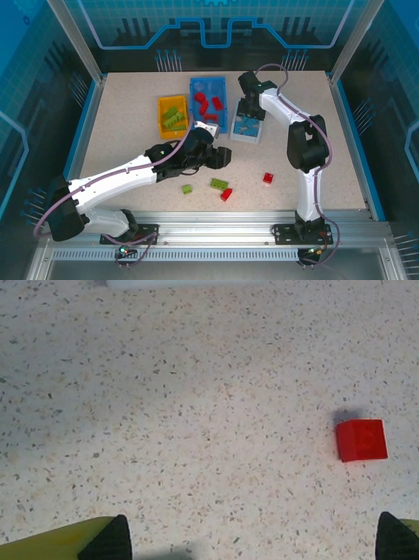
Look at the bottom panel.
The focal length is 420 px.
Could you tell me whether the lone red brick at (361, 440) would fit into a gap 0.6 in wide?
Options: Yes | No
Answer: No
